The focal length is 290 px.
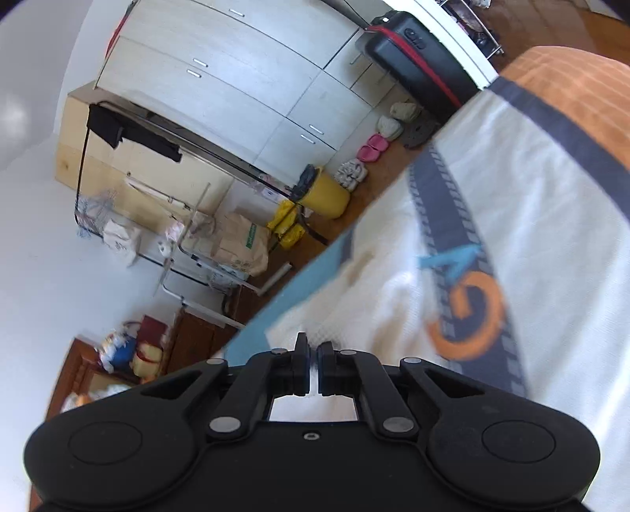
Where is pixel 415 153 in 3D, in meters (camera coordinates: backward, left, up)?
(-1.190, -0.475, 0.548)

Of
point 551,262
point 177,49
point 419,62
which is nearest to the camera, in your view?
point 551,262

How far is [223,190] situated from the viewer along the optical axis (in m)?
1.832

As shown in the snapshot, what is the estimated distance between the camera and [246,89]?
135.2cm

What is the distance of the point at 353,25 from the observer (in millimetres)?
1183

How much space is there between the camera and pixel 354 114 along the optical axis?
1.501 metres

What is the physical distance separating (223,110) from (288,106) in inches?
14.22

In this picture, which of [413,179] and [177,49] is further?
[177,49]

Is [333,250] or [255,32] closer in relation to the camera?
[333,250]

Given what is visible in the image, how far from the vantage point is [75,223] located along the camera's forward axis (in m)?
1.607

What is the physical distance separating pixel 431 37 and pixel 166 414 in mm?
1077

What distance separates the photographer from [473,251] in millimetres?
244

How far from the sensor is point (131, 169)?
1.671 m

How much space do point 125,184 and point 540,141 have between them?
7.361 ft

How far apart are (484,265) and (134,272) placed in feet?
6.823

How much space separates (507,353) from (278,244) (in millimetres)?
1632

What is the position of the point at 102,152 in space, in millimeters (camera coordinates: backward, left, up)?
(-1537, 1443, 845)

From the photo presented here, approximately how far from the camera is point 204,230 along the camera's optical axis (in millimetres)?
1973

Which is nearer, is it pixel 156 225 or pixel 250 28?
pixel 250 28

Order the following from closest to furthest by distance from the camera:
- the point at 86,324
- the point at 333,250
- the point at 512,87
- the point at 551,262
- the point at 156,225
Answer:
1. the point at 551,262
2. the point at 512,87
3. the point at 333,250
4. the point at 86,324
5. the point at 156,225

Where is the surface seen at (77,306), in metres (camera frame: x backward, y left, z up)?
(-1.375, 1.420, -0.194)

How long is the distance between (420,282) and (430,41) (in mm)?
877

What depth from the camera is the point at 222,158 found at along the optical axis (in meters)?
1.626
